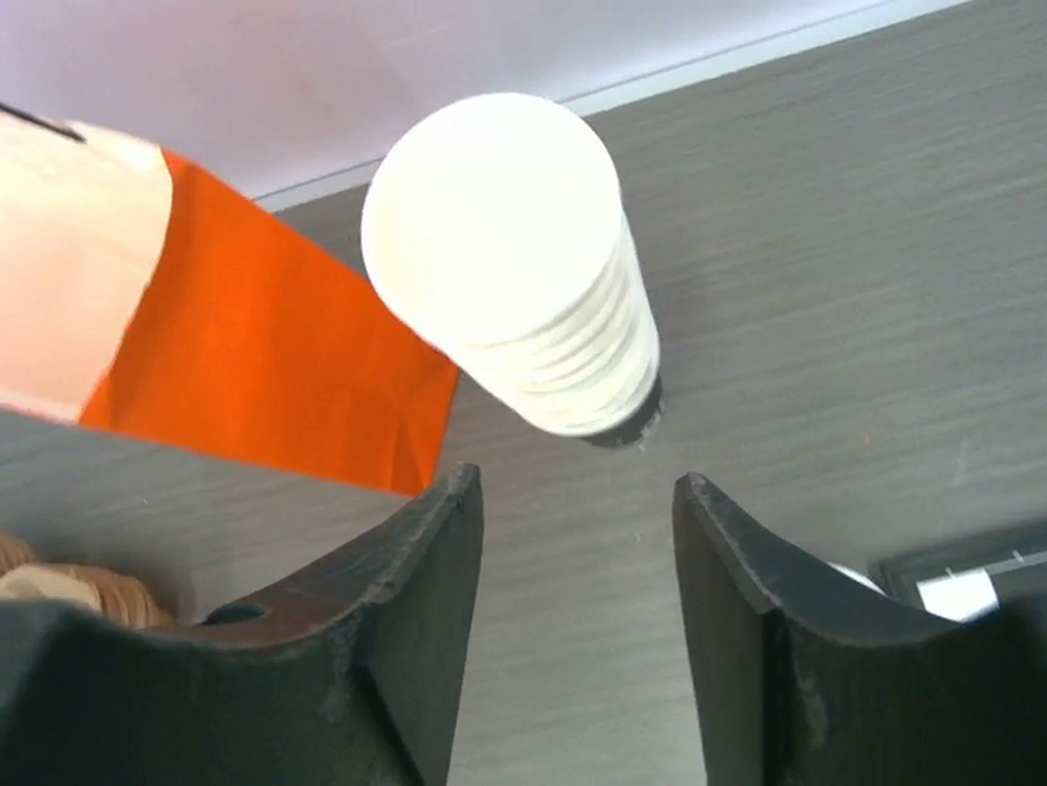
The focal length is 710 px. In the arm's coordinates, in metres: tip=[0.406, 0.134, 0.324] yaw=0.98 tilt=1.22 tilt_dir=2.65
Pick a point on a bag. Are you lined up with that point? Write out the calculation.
Bag: at (123, 303)
Where the gripper would land if lowered straight down: (713, 589)
Error right in the picture ~ -0.178 m
Error up in the picture ~ 0.084 m
Picture right, in the arm's axes = (cos(yaw), sin(yaw)) = (cos(0.98), sin(0.98)) = (0.557, 0.830)
Picture up, in the arm's axes = (-sin(yaw), cos(yaw)) = (-0.830, 0.557)
Move = error right * picture right + error up * picture up = -0.178 * (0.557, 0.830) + 0.084 * (-0.830, 0.557) = (-0.169, -0.101) m
Target = tip + move = (0.406, 0.134) + (-0.169, -0.101) = (0.237, 0.033) m
Distance to move = sqrt((-0.169)**2 + (-0.101)**2) = 0.197 m
Lined up (within 0.02 m)? 0.197 >= 0.02, so no
